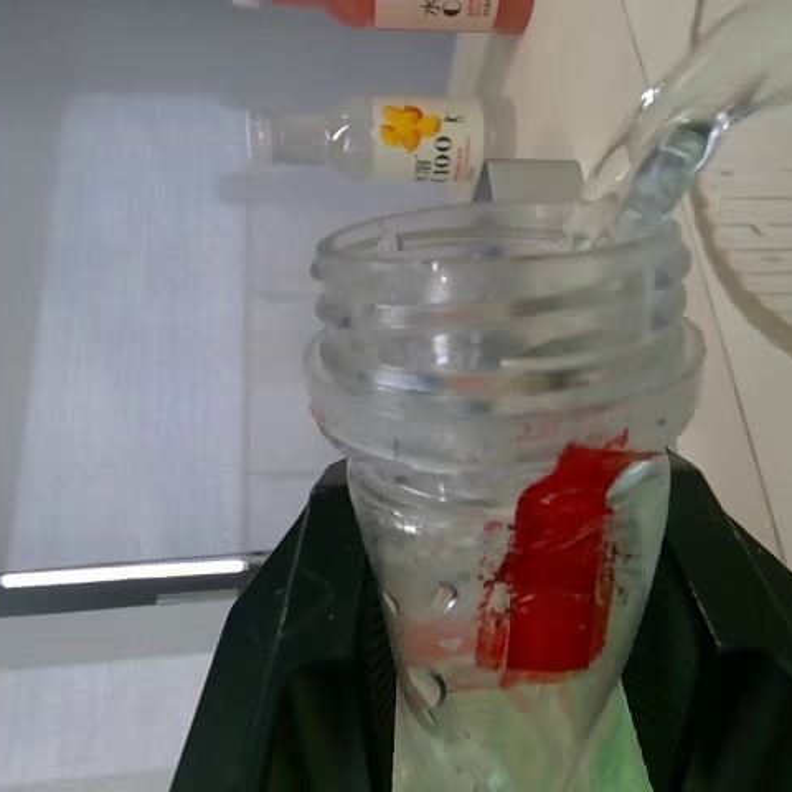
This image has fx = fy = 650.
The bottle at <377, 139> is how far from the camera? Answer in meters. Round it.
0.47 m

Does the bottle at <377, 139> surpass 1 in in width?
Yes

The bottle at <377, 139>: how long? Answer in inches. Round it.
7 in

